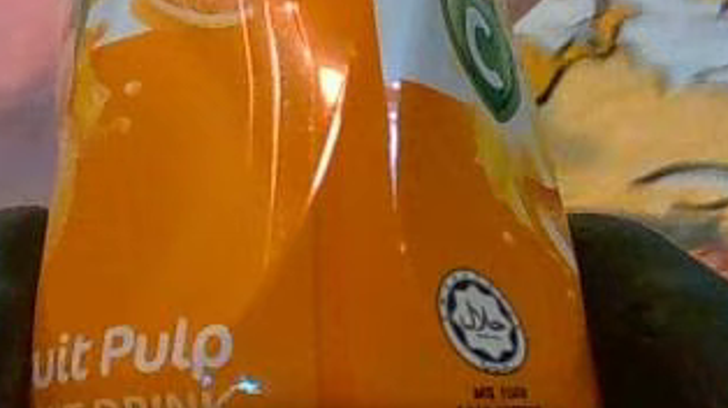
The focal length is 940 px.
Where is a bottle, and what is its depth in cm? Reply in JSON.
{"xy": [304, 128], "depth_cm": 6.8}
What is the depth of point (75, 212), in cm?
7.4
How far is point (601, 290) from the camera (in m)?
0.078
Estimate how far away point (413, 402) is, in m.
0.062
